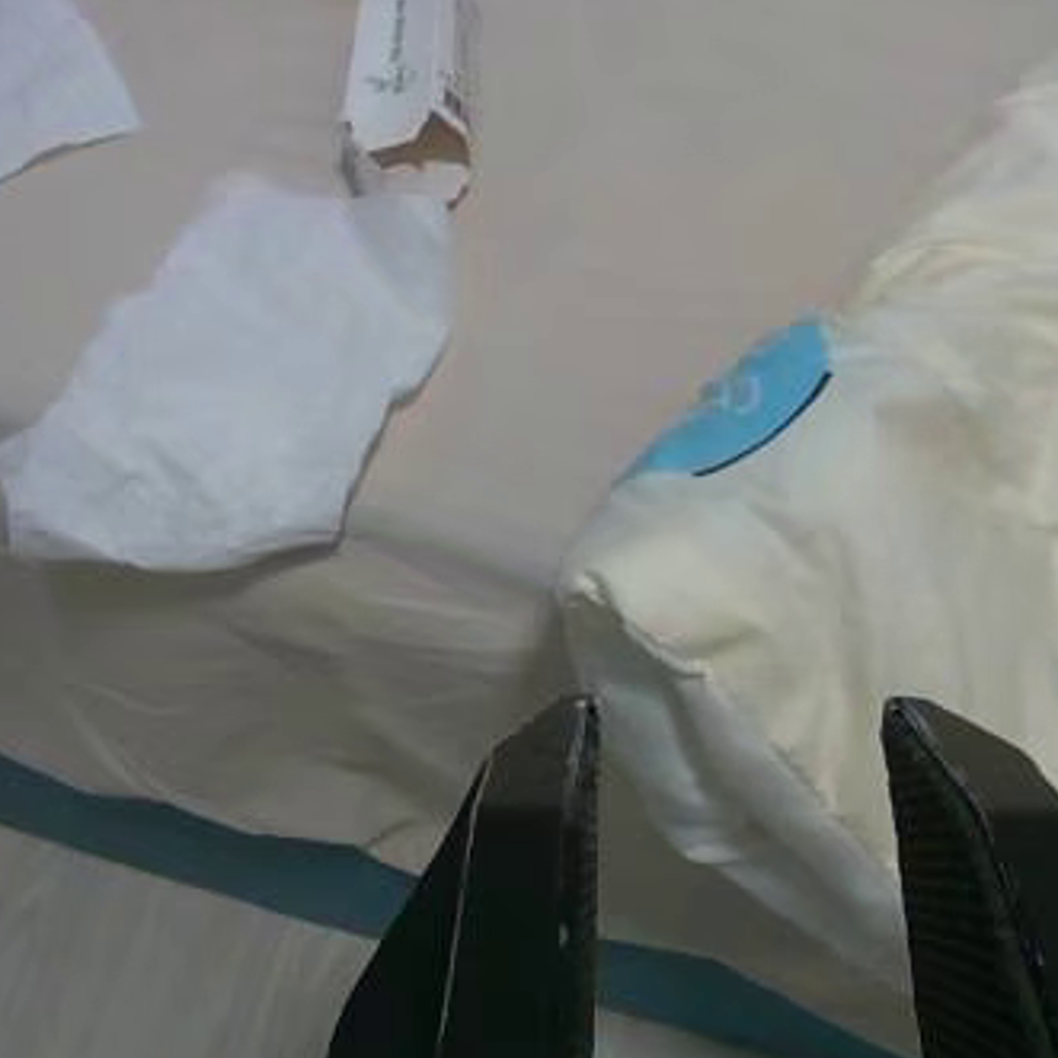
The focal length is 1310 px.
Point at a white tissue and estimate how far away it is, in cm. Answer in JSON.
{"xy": [212, 423], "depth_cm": 40.6}
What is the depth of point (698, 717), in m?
0.29
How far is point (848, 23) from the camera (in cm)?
54.0
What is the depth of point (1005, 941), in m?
0.08
